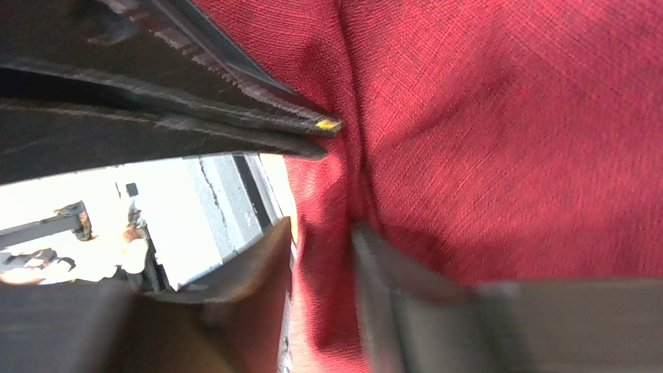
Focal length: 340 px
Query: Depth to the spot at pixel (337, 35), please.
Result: 124mm
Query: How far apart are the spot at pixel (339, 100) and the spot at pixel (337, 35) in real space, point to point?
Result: 24mm
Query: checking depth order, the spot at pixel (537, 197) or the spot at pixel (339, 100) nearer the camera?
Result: the spot at pixel (537, 197)
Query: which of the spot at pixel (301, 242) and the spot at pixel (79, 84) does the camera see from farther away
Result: the spot at pixel (301, 242)
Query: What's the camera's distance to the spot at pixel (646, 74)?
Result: 69mm
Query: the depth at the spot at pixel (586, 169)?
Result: 81mm
